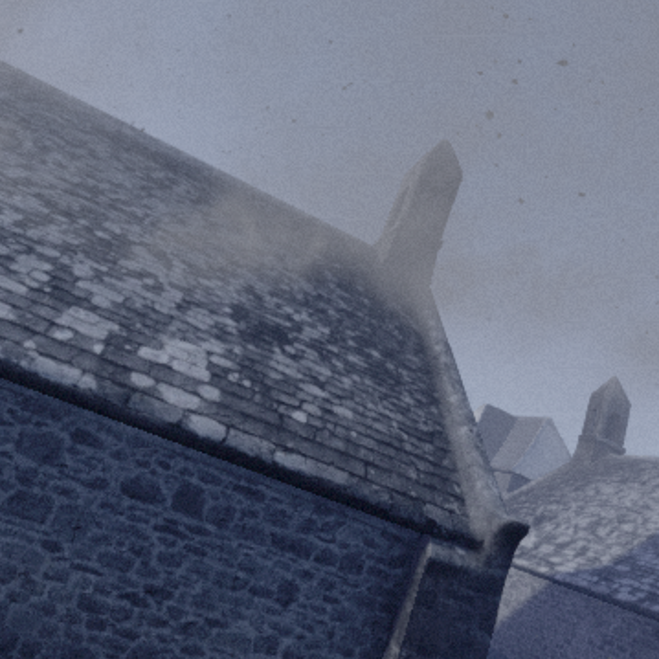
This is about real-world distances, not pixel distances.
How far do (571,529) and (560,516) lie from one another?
1550 mm

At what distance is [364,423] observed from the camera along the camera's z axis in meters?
9.13

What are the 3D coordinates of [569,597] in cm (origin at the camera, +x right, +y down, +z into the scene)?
(755, 834, 1804)

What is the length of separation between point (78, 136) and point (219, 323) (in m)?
6.22

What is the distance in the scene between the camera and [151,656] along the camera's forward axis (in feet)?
23.1

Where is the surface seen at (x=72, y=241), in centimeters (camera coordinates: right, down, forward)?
(-390, -138, 943)

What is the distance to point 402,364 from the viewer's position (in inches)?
441

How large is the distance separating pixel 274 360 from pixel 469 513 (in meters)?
3.71

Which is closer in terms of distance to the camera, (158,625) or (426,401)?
(158,625)

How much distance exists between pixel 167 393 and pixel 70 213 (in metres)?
4.18

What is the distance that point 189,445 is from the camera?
7.36 metres

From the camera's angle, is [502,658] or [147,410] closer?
[147,410]

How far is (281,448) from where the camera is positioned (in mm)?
7836

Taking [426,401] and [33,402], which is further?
[426,401]

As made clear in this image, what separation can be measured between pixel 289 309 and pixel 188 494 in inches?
169

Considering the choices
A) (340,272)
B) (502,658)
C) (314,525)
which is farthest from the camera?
(502,658)

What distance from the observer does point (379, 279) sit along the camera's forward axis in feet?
45.9

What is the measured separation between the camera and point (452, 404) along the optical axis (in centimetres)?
1050

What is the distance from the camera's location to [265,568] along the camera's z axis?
7.51m

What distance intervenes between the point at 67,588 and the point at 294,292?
618 centimetres

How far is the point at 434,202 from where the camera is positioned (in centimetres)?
1597

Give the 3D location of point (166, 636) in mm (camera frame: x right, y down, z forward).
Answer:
(-1825, 3495, 7111)

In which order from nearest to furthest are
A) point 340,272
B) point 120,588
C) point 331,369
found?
1. point 120,588
2. point 331,369
3. point 340,272
